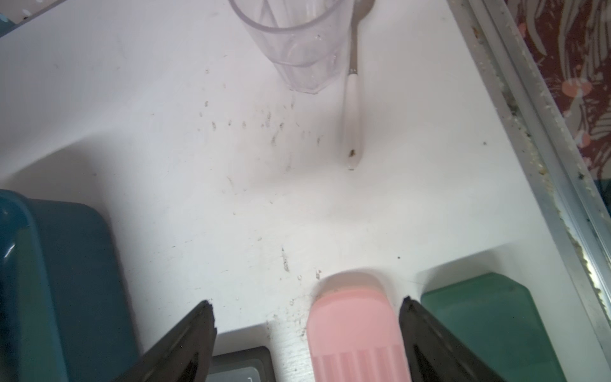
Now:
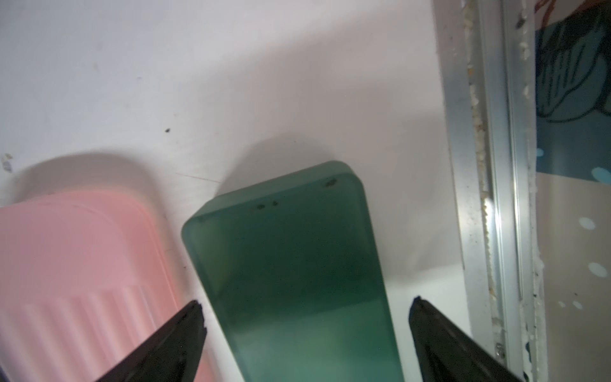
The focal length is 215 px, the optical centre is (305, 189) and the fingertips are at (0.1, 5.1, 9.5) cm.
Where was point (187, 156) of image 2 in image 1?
[407, 270]
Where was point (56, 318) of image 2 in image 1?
[350, 364]
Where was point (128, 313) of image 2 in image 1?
[388, 362]
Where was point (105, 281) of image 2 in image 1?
[376, 341]
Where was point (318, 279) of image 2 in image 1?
[509, 347]
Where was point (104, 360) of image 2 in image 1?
out of view
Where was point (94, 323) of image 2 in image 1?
[369, 368]
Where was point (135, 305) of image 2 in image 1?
[392, 357]
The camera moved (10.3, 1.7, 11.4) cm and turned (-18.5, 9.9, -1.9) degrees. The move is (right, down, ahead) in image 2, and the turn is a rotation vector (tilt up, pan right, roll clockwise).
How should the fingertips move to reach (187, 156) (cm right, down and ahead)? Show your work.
Same point in image 1: (407, 270)
Lens distortion: small
Corrected for the turn = (407, 270) rotated by (18.5, -9.9, 1.9) degrees = (358, 197)
Shift in x = 358 - 187 = 171 px
Pixels from centre = 358 - 305 = 53 px
Depth = (focal length · move right - pixels from centre · move ahead) / shift = (215 · 10.3 - 53 · 11.4) / 171 = (2214.5 - 604.2) / 171 = 1610.3 / 171 = 9.4 cm
Right of the camera = (x - centre x) · depth / focal length = (187 - 305) · 9.4 / 215 = -5.2 cm
Down from the camera = (y - centre y) · depth / focal length = (156 - 189) · 9.4 / 215 = -1.4 cm
From the fingertips = (right, down, depth) - fingertips = (-5.2, -1.4, 9.4) - (0.1, 5.1, 9.5) = (-5.3, -6.5, -0.1) cm
Is that point where the fingertips would close? no
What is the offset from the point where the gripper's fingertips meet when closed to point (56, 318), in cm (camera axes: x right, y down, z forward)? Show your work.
Same point in image 1: (350, 364)
Lens distortion: small
Corrected for the turn = (350, 364) rotated by (18.5, -9.9, 1.9) degrees = (304, 269)
Shift in x = 304 - 56 = 248 px
Pixels from centre = 304 - 305 = -1 px
Depth = (focal length · move right - pixels from centre · move ahead) / shift = (215 · 10.3 - (-1) · 11.4) / 248 = (2214.5 - (-11.4)) / 248 = 2225.9 / 248 = 9.0 cm
Right of the camera ≈ -10.5 cm
Down from the camera ≈ 5.0 cm
From the fingertips = (right, down, depth) - fingertips = (-10.5, 5.0, 9.0) - (0.1, 5.1, 9.5) = (-10.6, -0.1, -0.5) cm
Is that point where the fingertips would close? no
